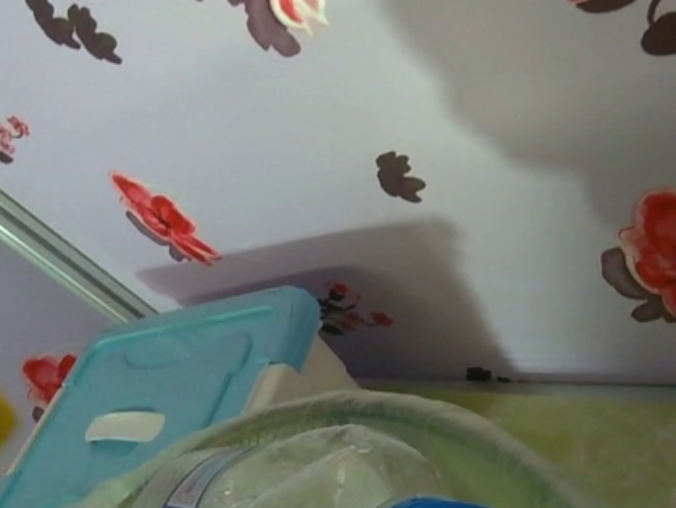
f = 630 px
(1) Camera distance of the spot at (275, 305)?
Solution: 0.462 m.
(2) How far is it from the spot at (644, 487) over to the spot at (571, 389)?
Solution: 0.104 m.
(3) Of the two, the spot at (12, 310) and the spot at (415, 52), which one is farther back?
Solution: The spot at (12, 310).
